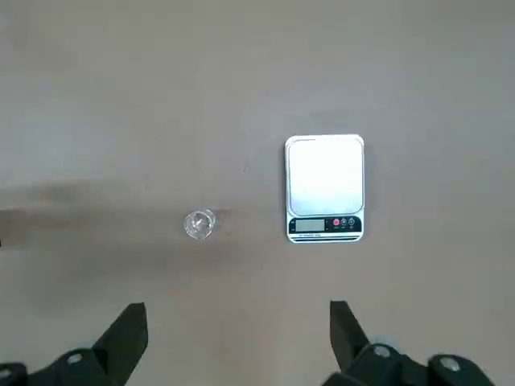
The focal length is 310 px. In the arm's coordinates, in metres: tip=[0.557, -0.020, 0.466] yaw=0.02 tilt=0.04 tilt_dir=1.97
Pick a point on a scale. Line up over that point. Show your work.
Scale: pixel (323, 189)
Going straight down, the gripper lands at: (258, 203)
Gap right in the picture ≈ 0.121 m
Gap up in the picture ≈ 0.030 m
Picture right, in the arm's axes = (cos(yaw), sin(yaw)) = (cos(0.02), sin(0.02)) = (1.000, 0.020)
Picture up, in the arm's axes = (-sin(yaw), cos(yaw)) = (-0.020, 1.000)
Move = gap right × picture right + gap up × picture up = 0.121 × (1.000, 0.020) + 0.030 × (-0.020, 1.000) = (0.120, 0.032) m
Goal = tip + move = (0.557, -0.020) + (0.120, 0.032) = (0.677, 0.012) m
Length of the move = √(0.120² + 0.032²) = 0.124 m
Lined up already (within 0.02 m)? 0.124 ≥ 0.02, so no
